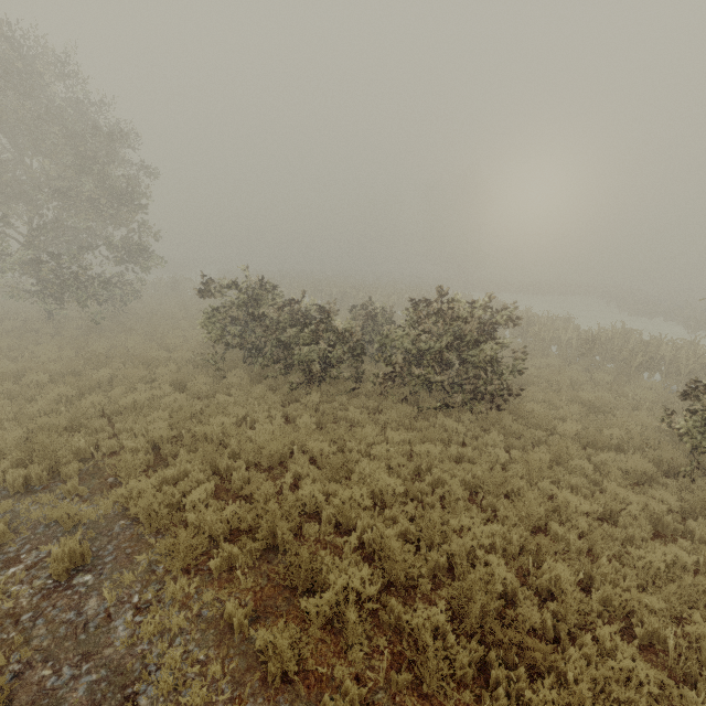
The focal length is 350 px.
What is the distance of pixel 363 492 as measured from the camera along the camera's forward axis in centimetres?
616

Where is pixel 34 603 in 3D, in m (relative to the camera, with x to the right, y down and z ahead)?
(-4.13, 3.26, 4.58)

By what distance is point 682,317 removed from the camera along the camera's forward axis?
91.6ft

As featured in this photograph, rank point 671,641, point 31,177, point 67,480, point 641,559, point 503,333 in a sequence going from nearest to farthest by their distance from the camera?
point 671,641 → point 641,559 → point 67,480 → point 31,177 → point 503,333

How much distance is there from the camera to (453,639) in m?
4.18

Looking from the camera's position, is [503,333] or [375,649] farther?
[503,333]

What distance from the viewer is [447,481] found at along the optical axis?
7.16 metres

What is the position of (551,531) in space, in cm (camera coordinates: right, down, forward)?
(340, 306, 606)

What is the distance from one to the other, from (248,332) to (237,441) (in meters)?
4.83

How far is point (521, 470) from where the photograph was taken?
24.4 ft

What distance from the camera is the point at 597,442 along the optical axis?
855 centimetres

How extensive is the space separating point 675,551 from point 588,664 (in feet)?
8.47

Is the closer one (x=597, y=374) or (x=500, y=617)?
(x=500, y=617)

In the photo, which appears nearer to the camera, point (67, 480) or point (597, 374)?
point (67, 480)

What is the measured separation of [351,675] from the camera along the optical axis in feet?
12.7

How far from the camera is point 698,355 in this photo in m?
13.5

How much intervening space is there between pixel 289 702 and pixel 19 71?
70.2 feet

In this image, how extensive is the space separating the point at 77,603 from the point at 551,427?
9.96 meters

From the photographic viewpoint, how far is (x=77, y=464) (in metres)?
7.27

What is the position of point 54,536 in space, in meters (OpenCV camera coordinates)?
(-4.75, 2.93, 5.62)

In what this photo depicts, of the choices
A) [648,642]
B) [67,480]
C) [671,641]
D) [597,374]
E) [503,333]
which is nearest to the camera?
[671,641]

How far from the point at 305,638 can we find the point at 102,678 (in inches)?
86.9
